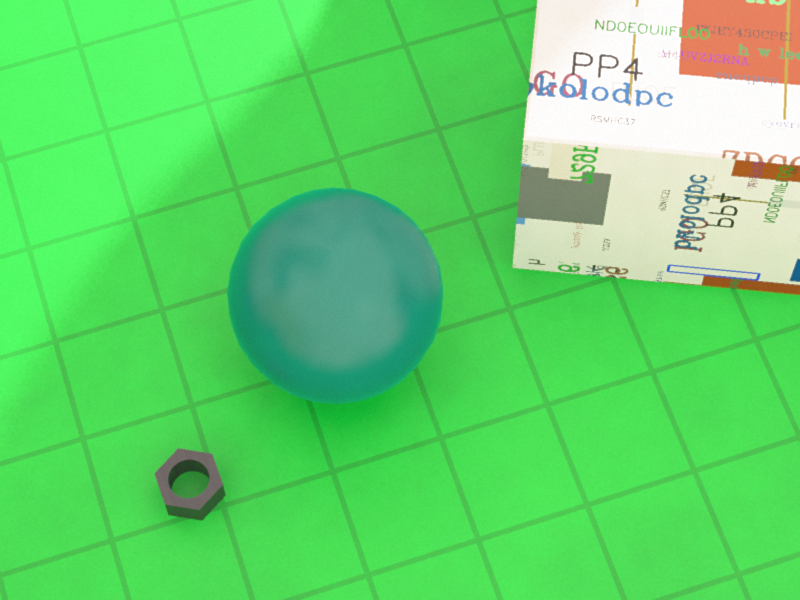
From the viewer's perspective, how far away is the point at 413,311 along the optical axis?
522mm

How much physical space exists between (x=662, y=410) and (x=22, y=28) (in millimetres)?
222

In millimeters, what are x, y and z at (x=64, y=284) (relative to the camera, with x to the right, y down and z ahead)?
(-94, -4, 575)

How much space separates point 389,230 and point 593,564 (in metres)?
0.103

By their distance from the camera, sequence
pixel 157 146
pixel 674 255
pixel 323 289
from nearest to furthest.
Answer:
pixel 323 289 < pixel 674 255 < pixel 157 146

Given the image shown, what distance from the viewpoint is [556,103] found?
0.516 m

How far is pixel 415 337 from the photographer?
525 mm

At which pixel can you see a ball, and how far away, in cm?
(335,295), 51.3 cm

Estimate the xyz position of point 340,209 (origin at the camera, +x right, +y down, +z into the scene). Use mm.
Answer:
(-15, -23, 523)

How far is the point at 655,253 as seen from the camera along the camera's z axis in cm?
55.8

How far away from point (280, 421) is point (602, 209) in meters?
0.104

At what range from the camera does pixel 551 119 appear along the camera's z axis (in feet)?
1.687

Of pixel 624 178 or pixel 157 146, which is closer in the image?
pixel 624 178

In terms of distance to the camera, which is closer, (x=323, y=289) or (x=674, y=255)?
(x=323, y=289)

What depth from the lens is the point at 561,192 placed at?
534 mm

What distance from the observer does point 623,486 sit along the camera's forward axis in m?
0.547

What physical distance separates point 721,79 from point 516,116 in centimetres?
9.2

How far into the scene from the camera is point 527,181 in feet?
1.742
